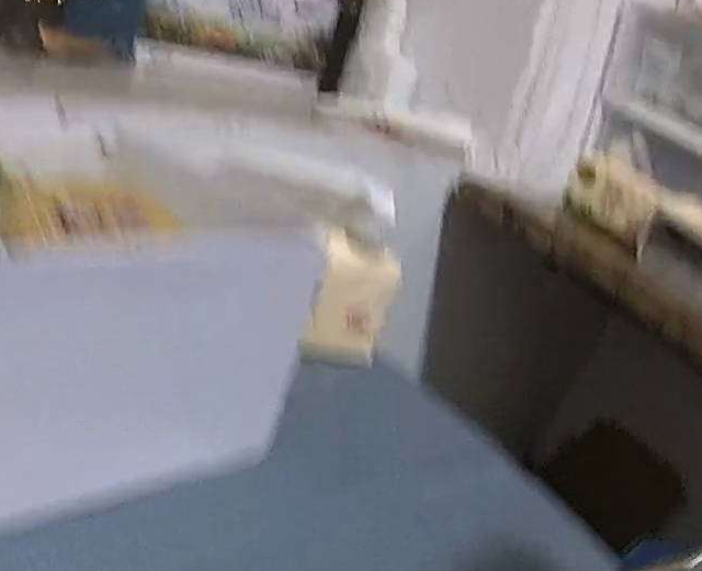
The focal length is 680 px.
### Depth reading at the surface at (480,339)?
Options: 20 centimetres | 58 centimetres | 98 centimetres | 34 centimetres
98 centimetres

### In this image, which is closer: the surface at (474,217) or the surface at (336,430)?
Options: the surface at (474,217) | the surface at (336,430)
the surface at (336,430)

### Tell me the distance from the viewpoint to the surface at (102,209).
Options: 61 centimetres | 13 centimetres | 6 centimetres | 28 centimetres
28 centimetres

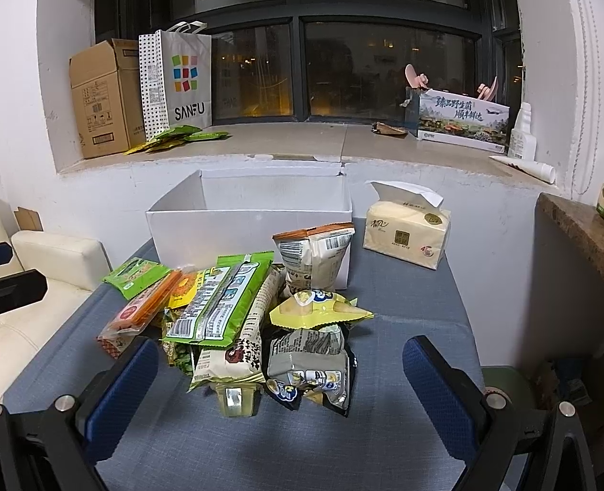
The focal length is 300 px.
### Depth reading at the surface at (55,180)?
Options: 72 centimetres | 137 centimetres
72 centimetres

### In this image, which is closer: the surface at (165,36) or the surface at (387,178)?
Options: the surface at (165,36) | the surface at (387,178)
the surface at (387,178)

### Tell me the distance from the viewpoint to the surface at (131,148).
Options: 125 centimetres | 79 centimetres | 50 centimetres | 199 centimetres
79 centimetres

